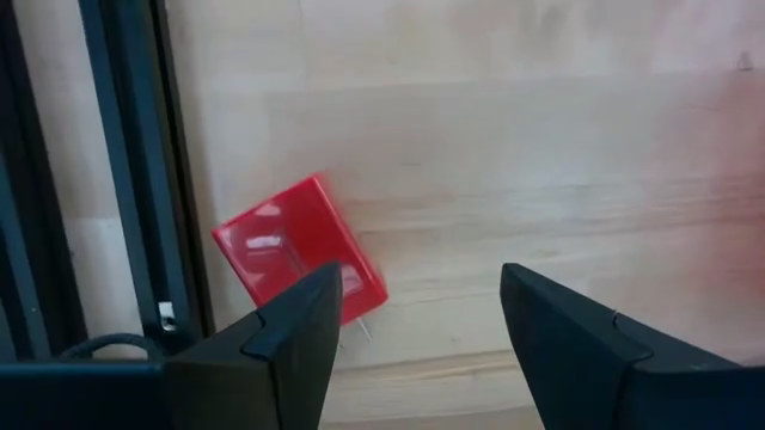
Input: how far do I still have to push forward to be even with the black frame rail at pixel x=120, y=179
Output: The approach depth from the fingertips to the black frame rail at pixel x=120, y=179 is about 5.2 cm.
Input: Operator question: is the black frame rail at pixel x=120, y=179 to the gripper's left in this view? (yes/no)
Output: yes
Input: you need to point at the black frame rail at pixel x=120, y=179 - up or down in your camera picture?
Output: For the fingers to point right at the black frame rail at pixel x=120, y=179, the wrist-cam view says move up.
